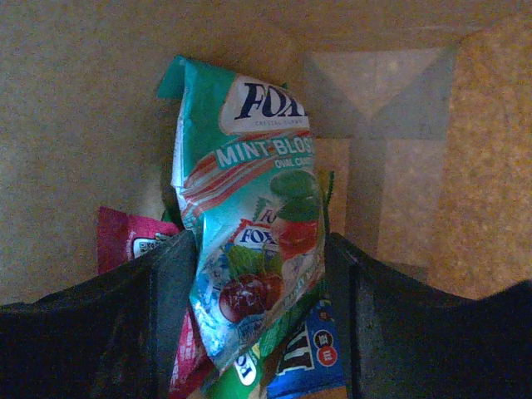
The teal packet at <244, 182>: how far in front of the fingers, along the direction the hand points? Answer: Around 1.9cm to go.
